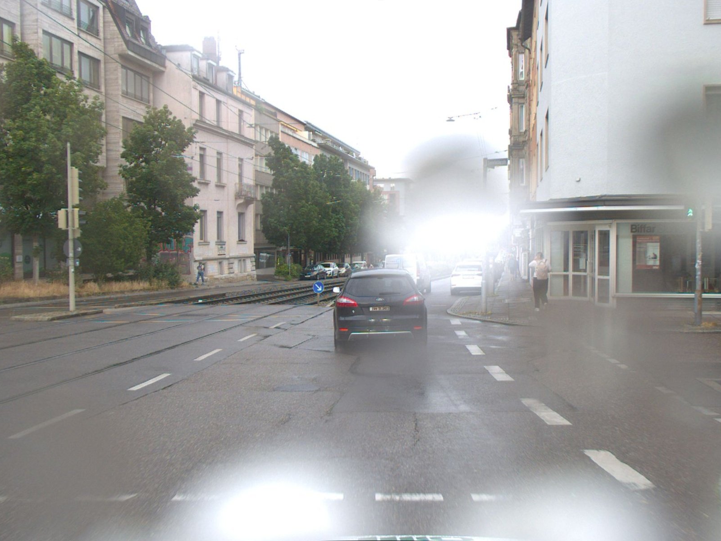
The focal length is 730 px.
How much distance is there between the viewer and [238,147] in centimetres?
5914

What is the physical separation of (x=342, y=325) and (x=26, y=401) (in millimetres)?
5695

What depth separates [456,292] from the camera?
32823 millimetres

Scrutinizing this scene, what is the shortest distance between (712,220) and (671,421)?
10.9m

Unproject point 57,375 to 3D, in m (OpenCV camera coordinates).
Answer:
(-4.53, 1.50, 10.98)

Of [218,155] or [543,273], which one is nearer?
[543,273]

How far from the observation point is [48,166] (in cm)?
3058

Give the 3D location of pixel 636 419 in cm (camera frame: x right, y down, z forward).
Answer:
(285, 147, 747)

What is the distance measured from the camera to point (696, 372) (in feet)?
34.3

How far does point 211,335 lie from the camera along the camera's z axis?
1700 cm

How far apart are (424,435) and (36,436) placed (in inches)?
145

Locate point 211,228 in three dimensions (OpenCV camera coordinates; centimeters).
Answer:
(-1106, -298, 5429)

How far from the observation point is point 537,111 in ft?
107

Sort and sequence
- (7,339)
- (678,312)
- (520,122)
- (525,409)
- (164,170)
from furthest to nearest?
(520,122)
(164,170)
(678,312)
(7,339)
(525,409)

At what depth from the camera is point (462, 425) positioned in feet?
24.2

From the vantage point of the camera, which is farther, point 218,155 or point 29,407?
point 218,155

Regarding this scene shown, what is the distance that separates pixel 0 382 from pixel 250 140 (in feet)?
171

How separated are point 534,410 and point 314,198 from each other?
6892cm

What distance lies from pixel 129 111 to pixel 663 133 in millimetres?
37227

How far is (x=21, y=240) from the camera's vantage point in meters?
39.3

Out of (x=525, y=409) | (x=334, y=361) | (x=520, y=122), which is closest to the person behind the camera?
(x=525, y=409)

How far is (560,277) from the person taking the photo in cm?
2241

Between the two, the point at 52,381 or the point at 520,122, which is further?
the point at 520,122
